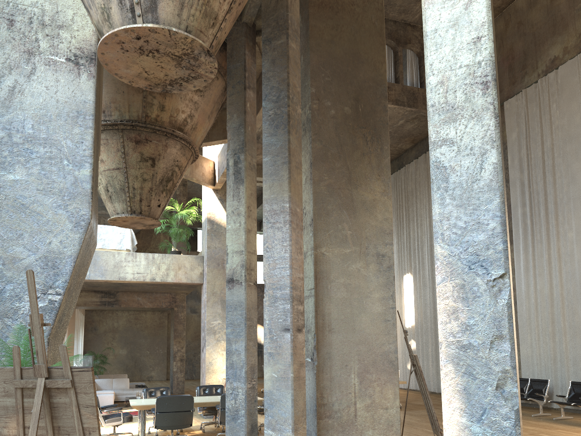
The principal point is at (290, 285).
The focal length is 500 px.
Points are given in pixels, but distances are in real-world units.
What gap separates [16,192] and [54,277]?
884 millimetres

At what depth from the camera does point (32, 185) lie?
15.7 ft

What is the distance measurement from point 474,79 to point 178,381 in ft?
58.6

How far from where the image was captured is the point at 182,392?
61.9 feet

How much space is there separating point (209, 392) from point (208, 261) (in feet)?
11.2

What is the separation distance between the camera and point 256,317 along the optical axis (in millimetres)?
6875

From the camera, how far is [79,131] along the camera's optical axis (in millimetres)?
4975

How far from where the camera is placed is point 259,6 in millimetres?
6853

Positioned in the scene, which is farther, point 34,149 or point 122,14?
point 34,149

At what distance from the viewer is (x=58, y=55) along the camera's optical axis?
5000 millimetres

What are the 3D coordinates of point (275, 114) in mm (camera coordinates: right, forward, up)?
(-157, 5219, 1790)

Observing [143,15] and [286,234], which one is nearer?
[143,15]

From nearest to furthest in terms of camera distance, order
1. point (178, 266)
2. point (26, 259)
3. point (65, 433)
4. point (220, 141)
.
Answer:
point (65, 433)
point (26, 259)
point (220, 141)
point (178, 266)

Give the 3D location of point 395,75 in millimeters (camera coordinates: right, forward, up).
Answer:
(3219, 15250, 6427)

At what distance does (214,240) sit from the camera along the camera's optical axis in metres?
12.5

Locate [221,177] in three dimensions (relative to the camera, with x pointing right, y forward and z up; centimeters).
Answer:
(-164, 1188, 256)

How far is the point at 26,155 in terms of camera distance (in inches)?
188

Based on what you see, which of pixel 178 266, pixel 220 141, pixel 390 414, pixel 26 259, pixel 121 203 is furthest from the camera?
pixel 178 266

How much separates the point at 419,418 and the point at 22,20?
10.3 m

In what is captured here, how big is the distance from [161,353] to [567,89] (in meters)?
22.4

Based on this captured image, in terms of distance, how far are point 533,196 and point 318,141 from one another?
9571mm

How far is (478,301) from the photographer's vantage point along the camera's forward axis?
2283mm

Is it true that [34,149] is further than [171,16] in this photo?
Yes
